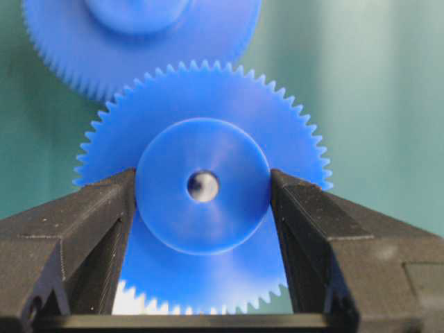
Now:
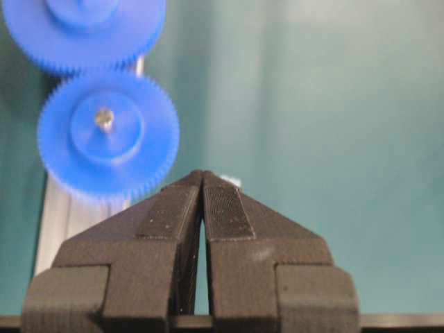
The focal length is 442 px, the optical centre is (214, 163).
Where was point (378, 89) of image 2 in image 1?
out of view
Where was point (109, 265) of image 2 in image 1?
on the gripper
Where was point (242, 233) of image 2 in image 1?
on the gripper
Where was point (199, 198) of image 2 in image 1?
on the gripper
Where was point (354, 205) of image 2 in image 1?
out of view
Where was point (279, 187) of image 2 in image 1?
out of view
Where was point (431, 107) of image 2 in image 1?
out of view
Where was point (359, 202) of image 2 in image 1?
out of view
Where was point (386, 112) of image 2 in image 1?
out of view
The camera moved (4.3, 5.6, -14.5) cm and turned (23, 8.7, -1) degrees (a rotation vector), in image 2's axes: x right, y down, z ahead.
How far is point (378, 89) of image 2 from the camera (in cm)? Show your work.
Same point in image 1: out of view, so can't triangulate
Depth ~ 44.3 cm
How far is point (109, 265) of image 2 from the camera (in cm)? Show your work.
Same point in image 1: it moves with the camera, so can't triangulate
Depth ~ 8.9 cm
